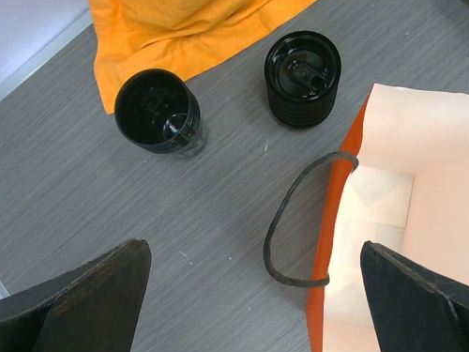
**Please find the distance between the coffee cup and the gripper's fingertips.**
38 cm

